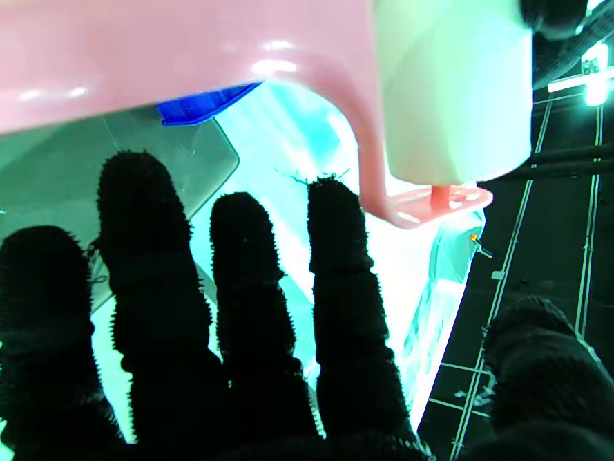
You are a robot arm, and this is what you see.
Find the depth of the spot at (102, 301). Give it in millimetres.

Maybe 440 millimetres.

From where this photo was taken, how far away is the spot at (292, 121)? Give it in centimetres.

66.1 centimetres or so.

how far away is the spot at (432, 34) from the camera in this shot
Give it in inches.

It's about 3.7 inches away.

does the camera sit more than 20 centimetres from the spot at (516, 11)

no

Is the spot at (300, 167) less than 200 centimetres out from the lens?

yes

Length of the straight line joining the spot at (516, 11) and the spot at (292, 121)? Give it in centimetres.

That's roughly 58.5 centimetres.

